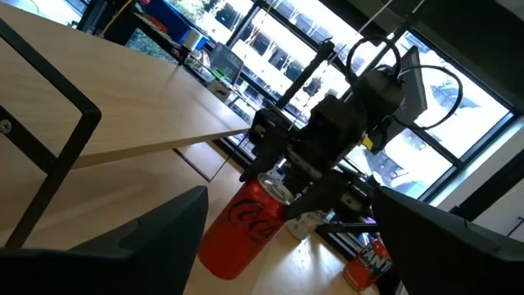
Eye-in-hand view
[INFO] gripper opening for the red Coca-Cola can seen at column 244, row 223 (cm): 5.9
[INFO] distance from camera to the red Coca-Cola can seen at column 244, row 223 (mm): 278
